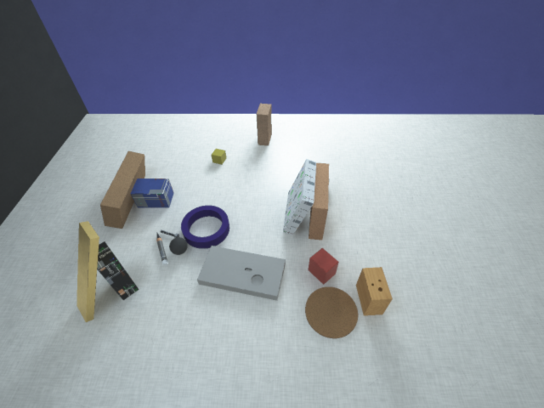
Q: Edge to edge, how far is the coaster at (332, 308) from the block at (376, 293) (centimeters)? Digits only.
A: 0.9
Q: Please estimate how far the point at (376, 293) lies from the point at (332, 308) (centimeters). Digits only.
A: 8.9
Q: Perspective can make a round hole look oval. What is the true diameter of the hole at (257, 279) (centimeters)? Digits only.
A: 2.4
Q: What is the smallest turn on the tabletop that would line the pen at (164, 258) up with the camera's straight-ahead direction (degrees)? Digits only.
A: 24
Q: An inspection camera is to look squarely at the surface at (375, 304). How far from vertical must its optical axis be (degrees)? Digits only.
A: 90
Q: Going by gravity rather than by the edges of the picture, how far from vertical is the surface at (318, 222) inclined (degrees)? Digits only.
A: 0
